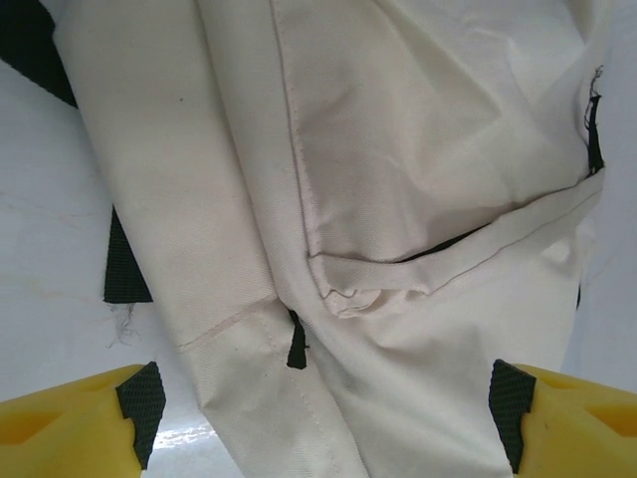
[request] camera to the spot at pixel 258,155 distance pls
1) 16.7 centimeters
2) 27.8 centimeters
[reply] 1)
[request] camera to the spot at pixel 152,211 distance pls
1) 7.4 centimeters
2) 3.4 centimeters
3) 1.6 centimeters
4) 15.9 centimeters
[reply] 4)
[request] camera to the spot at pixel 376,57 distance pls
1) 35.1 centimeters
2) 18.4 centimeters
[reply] 2)
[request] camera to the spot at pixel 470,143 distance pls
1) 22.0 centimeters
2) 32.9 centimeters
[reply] 1)
